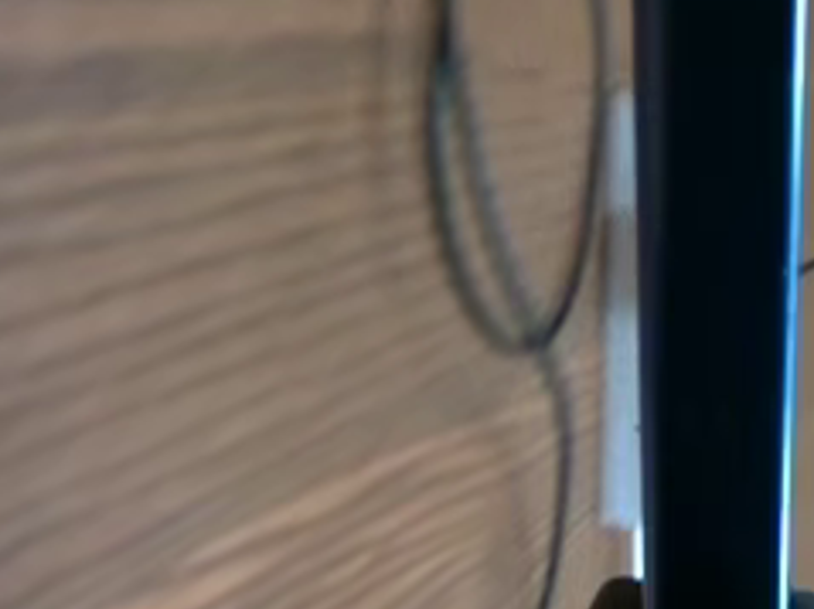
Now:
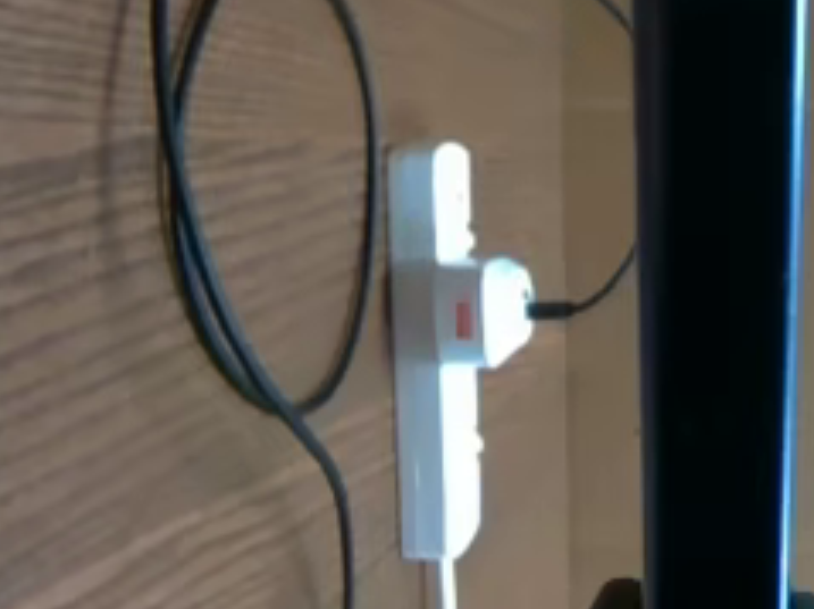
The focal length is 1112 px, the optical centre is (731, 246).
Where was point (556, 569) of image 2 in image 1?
hidden
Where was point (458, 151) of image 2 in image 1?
hidden
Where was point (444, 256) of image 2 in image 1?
hidden
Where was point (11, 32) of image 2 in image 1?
out of view
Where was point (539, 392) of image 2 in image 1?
hidden
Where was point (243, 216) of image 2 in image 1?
[489, 135]
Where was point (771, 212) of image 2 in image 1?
on the gripper
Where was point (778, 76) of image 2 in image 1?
on the gripper
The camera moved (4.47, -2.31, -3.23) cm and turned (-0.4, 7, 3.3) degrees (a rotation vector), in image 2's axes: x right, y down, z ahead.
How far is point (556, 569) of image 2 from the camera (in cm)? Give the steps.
In image 1: hidden, so can't triangulate
Estimated depth ≈ 89.4 cm
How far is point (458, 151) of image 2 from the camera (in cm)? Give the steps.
In image 1: hidden, so can't triangulate
Estimated depth ≈ 55.2 cm
